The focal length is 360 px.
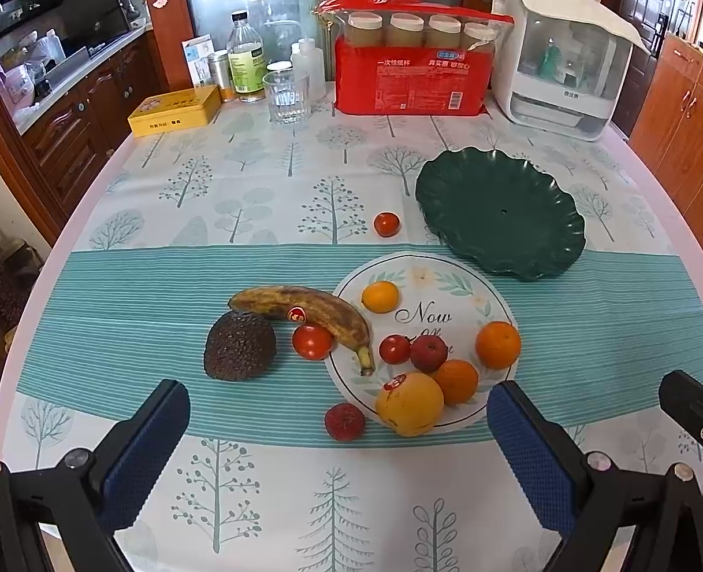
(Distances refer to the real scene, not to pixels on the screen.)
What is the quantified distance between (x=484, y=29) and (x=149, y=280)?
647mm

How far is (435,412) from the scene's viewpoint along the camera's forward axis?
0.26 metres

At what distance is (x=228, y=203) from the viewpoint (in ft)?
1.50

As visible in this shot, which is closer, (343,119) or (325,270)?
(325,270)

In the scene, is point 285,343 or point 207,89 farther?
point 207,89

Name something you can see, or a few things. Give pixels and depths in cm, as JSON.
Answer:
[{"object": "tomato", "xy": [394, 349], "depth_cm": 31.4}, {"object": "red lychee", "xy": [345, 421], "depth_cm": 27.2}, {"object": "yellow tin", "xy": [175, 111], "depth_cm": 56.1}, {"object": "yellow fruit", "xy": [409, 404], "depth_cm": 26.1}, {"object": "green scalloped plate", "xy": [501, 212], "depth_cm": 43.9}, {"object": "small red apple", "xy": [427, 354], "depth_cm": 30.7}]

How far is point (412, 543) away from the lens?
0.23 m

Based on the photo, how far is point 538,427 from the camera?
3.22 inches

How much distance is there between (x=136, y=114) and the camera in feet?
1.86

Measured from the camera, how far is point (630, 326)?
0.34 meters

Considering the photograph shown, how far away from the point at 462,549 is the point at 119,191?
0.67 metres

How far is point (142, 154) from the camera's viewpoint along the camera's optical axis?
54.9 centimetres

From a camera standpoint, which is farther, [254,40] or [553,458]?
[254,40]

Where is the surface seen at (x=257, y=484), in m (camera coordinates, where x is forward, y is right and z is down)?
(0.261, -0.078, 0.169)

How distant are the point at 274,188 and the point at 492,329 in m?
0.34

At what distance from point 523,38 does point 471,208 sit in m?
0.36

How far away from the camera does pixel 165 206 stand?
1.502ft

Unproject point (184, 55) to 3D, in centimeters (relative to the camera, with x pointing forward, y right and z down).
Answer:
(61.0, -36.8, -51.8)
